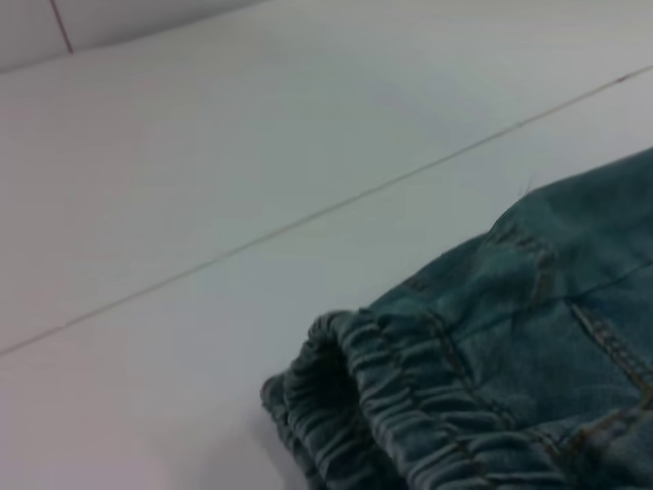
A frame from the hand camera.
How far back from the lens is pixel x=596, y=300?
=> 29.7 cm.
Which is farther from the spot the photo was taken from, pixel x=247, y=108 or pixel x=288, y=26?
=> Pixel x=288, y=26.
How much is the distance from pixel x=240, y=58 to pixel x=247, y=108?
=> 14.8 cm.
